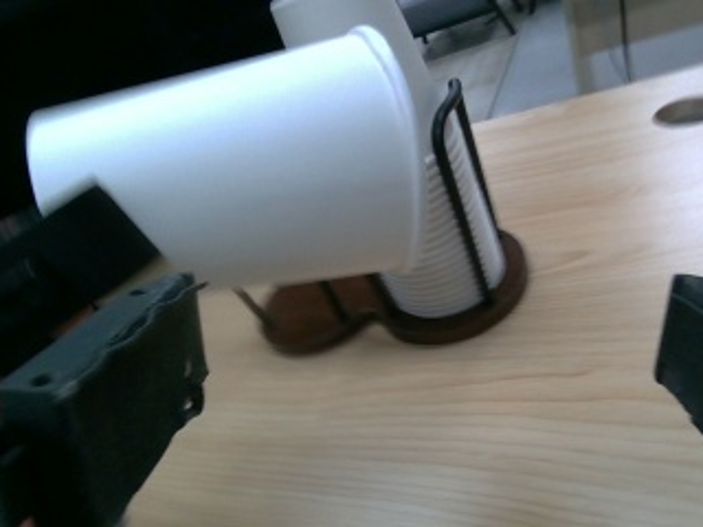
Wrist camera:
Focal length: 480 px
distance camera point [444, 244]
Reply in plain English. Its depth is about 258 millimeters.
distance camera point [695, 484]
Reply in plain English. Its depth is about 172 millimeters.
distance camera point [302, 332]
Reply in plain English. Its depth is about 338 millimeters.
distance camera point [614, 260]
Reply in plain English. Its depth is about 277 millimeters.
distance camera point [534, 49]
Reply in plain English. Its depth is about 2564 millimeters.
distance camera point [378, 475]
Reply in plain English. Its depth is about 237 millimeters.
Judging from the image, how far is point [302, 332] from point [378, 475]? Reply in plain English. ~126 millimeters
